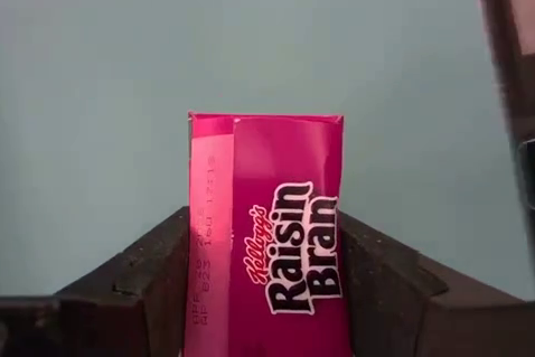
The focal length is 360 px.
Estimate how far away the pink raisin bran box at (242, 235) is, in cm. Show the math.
True span ≈ 3.5 cm
Edge pixels: (190, 235), (338, 235)
Span in the image = 338 - 190 = 148 px
Distance = focal length * true span / span in the image = 360 * 3.5 / 148 = 8.5 cm
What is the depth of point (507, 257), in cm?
22.3
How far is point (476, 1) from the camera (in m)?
0.257
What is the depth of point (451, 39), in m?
0.252
